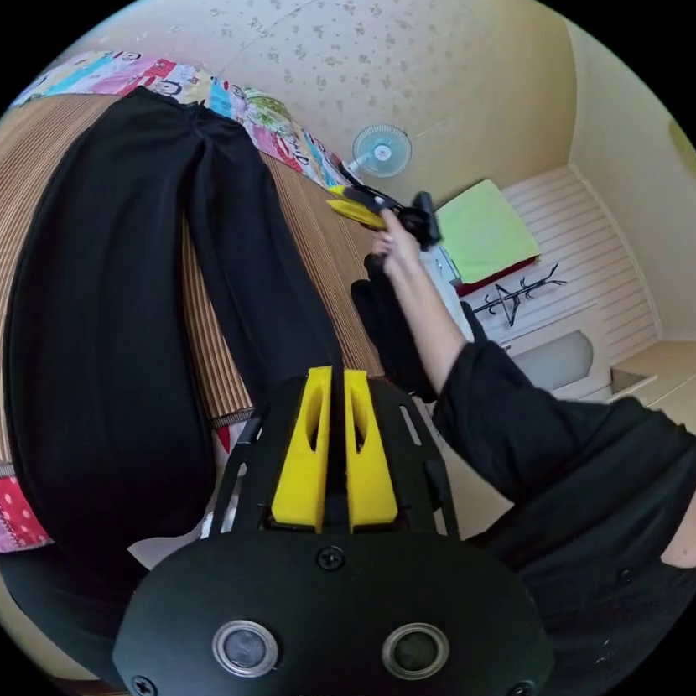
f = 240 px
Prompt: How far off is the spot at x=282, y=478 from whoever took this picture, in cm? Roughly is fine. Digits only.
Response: 7

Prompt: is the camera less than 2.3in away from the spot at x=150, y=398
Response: nope

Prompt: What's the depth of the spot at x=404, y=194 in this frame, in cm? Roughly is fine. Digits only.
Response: 155

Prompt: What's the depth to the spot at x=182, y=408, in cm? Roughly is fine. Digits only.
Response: 13

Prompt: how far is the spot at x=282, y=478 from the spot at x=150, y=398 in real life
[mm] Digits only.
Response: 118

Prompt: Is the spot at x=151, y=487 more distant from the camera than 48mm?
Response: yep

